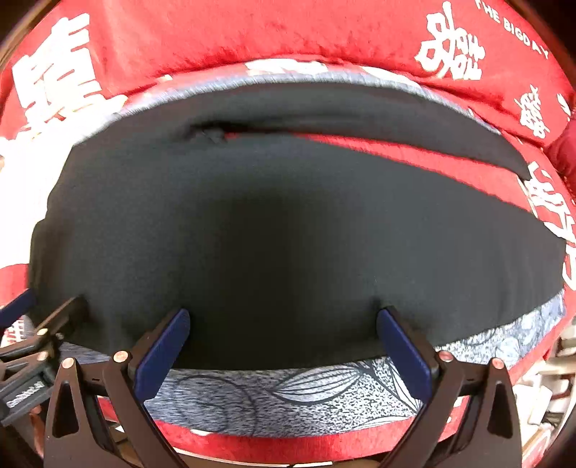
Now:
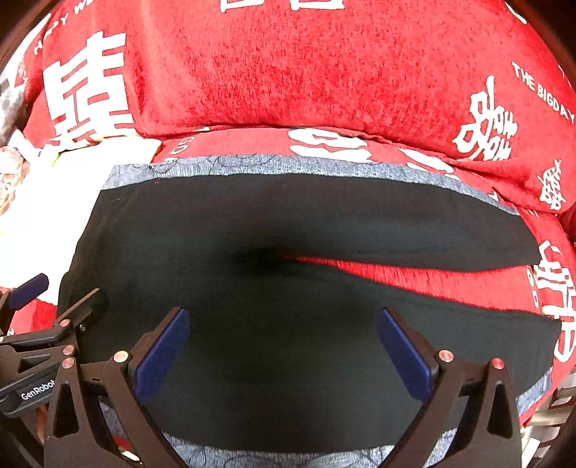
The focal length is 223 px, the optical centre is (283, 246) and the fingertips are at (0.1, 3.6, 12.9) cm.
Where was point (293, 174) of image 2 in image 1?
[248, 85]
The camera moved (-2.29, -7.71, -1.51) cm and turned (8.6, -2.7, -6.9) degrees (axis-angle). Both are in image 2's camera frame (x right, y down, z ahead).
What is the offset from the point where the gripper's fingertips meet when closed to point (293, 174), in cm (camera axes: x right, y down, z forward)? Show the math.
Same point in image 1: (248, 85)
Lens distortion: too large to triangulate
Estimated depth ≈ 25.1 cm
Right of the camera ≈ 1.2 cm
Down from the camera ≈ -8.5 cm
From the fingertips = (right, down, depth) − fingertips = (1.2, -8.5, 25.1) − (0.1, 3.6, 12.9) = (1.1, -12.1, 12.2) cm
Between the fingers? no
